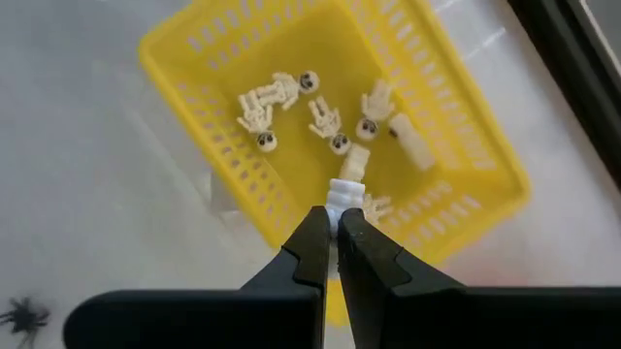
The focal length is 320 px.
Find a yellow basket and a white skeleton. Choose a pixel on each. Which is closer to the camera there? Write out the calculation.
Yellow basket: pixel (214, 51), depth ~ 15.7 cm
White skeleton: pixel (326, 126), depth ~ 17.9 cm
Comparison: 15.7 < 17.9
Closer: yellow basket
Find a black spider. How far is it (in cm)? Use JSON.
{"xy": [26, 319], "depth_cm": 19.0}
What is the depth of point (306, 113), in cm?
18.5
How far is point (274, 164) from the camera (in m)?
0.19
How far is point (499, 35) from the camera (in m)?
0.19
